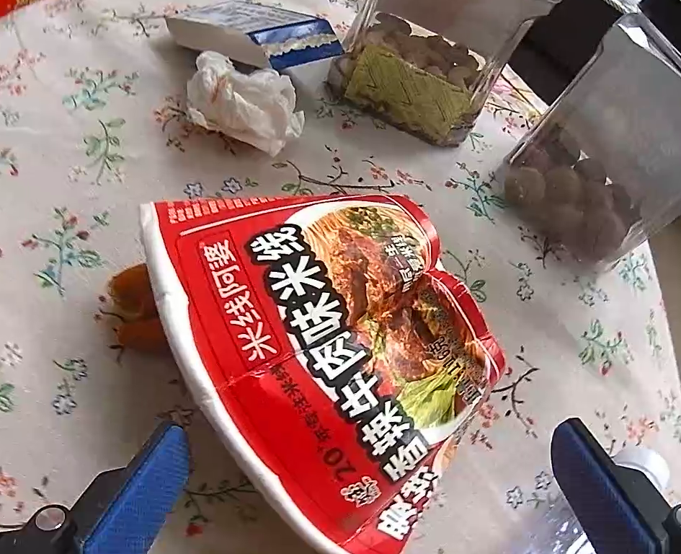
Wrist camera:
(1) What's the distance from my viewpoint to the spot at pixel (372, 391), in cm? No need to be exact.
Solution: Roughly 12 centimeters.
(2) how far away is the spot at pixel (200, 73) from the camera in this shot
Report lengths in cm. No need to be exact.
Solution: About 19 centimeters.
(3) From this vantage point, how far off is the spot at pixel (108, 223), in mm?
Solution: Approximately 176 millimeters.
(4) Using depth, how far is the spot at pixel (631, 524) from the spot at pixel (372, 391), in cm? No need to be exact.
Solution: Close to 8 centimeters.
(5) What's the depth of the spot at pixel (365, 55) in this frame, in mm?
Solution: Its depth is about 225 millimeters.
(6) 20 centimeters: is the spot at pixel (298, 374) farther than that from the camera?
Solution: no
